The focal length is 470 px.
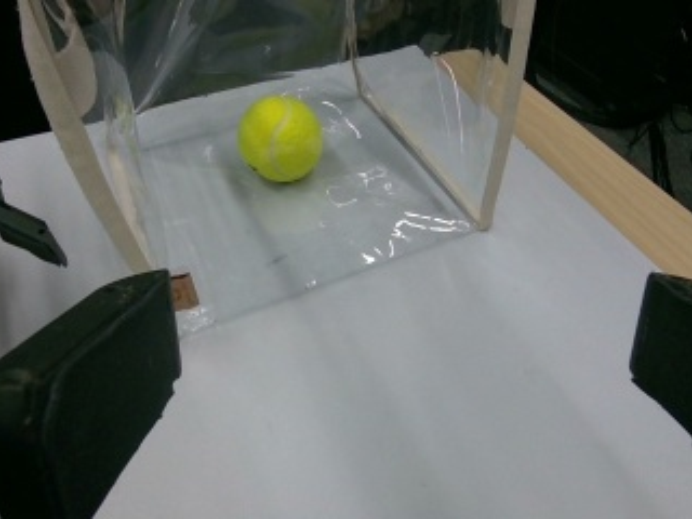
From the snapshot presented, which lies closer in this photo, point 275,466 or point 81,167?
point 81,167

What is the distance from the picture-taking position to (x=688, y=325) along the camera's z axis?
0.07 metres

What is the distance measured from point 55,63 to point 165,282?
137 millimetres

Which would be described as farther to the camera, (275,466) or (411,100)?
(411,100)

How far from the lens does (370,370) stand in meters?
0.29

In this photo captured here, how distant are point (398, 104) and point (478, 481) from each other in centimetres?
33.4

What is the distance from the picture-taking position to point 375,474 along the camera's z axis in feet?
0.83

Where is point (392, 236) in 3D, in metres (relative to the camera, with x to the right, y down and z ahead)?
(0.036, -0.017, 0.359)

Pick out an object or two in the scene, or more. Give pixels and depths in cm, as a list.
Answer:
- bag (427, 130): 42.6 cm

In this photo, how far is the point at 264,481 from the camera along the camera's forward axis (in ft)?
0.83

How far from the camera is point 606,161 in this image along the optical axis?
0.44 metres

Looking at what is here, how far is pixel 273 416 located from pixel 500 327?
0.16 m

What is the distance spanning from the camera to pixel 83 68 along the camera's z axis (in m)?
0.19

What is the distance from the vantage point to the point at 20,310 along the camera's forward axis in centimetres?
31.9

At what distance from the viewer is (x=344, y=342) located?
0.30 m

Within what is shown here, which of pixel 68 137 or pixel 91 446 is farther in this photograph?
pixel 68 137

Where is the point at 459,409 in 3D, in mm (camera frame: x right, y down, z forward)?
(68, 89, 275)

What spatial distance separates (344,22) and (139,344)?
1.358 feet
